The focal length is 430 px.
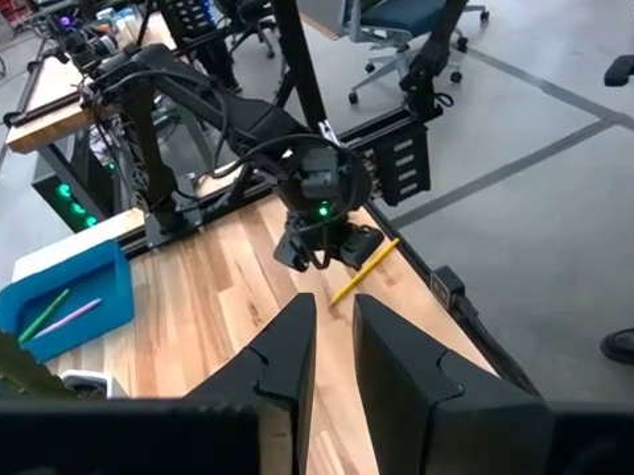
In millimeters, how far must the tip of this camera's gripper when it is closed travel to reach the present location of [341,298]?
595

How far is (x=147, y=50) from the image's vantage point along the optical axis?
23.90 inches

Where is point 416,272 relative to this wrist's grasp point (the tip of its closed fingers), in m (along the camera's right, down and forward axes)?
(0.154, 0.037, 0.588)

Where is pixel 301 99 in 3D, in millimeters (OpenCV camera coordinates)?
(-30, -267, 829)

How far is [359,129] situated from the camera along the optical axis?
3.208 ft

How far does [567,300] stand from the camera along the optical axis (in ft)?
5.080

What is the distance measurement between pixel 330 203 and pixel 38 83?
2.172 m

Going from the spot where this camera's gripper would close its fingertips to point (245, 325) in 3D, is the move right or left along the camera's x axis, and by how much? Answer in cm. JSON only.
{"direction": "left", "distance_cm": 12.7}

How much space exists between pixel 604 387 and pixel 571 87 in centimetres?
177.6

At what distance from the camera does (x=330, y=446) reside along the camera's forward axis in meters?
0.539

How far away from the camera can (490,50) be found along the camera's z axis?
2.926m

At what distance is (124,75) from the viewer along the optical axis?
2.047ft

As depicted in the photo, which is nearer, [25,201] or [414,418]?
[414,418]

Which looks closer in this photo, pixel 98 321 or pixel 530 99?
pixel 98 321

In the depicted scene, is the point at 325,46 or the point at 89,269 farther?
the point at 325,46

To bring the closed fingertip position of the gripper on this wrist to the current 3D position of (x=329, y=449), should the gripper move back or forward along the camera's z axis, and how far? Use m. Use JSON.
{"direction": "forward", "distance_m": 0.427}

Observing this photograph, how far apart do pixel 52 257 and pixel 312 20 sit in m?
3.521

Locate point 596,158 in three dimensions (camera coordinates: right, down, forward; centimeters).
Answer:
(127.9, -36.0, 199.5)

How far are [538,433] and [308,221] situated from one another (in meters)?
0.535

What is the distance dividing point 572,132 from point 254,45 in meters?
2.924

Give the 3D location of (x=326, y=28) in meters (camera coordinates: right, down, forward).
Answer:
(0.078, -1.722, 3.525)

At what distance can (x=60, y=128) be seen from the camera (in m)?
1.667

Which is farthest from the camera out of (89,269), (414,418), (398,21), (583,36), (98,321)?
(583,36)

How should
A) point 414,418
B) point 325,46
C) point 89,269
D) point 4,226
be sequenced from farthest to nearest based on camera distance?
point 325,46 > point 4,226 > point 89,269 > point 414,418

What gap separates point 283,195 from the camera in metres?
0.564

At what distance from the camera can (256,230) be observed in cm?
87.1

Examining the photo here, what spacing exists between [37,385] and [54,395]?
0.031 metres
